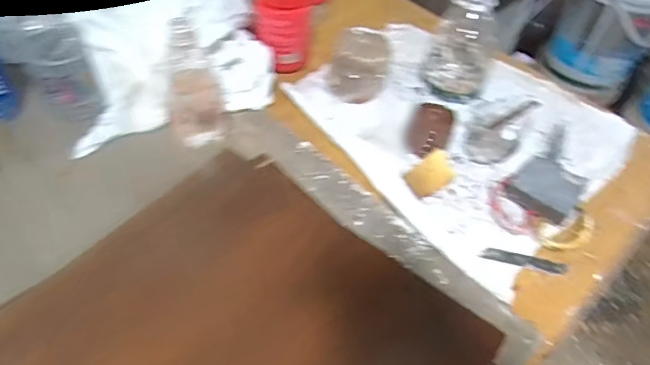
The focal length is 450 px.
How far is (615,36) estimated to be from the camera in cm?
148.4

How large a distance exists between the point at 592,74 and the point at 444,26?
118.8 centimetres

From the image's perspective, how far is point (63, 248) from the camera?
50.0cm

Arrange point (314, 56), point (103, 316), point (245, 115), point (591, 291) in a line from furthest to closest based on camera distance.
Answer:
point (314, 56), point (245, 115), point (591, 291), point (103, 316)

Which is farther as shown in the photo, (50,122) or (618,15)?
(618,15)

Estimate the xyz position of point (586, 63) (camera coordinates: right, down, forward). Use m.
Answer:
(0.901, -0.409, 1.561)

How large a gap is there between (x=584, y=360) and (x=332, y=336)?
119.1cm

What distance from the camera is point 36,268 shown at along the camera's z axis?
480 millimetres

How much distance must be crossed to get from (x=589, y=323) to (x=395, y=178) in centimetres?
115.5

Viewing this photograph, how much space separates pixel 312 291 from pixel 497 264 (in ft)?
0.73

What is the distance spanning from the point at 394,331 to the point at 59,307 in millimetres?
304

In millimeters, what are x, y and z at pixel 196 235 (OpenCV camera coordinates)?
(-130, 54, 458)

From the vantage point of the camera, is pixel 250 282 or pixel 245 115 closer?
pixel 250 282

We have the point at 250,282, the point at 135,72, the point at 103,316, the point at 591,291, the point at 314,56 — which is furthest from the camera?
the point at 314,56

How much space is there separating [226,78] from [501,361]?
489 millimetres

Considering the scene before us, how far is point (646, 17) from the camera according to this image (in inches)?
60.30

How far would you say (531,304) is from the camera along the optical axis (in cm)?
48.4

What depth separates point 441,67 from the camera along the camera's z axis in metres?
0.69

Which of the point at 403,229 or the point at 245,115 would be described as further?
the point at 245,115

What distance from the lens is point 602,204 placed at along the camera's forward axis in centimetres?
58.5

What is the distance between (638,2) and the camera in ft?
5.00

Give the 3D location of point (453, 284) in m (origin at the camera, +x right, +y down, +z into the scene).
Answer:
(0.139, 0.110, 0.490)

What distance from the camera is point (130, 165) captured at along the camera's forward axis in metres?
0.57
